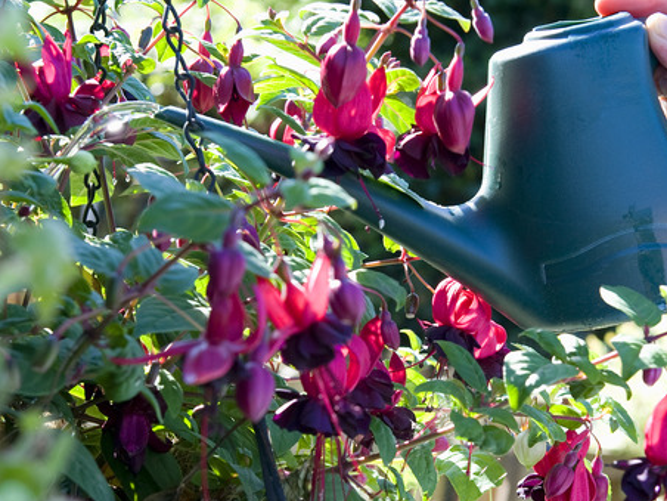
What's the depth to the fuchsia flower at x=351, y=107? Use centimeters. The fuchsia flower at x=351, y=107 sits about 68 centimeters away.
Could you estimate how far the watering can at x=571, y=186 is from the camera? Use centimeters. The depth is 78 centimeters.
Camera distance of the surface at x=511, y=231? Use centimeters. 78 centimeters, roughly.
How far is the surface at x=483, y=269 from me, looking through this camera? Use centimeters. 77 centimeters from the camera.
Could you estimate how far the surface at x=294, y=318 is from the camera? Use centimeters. It's about 59 centimeters away.
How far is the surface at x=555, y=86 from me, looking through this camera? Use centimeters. I'd say 78 centimeters.
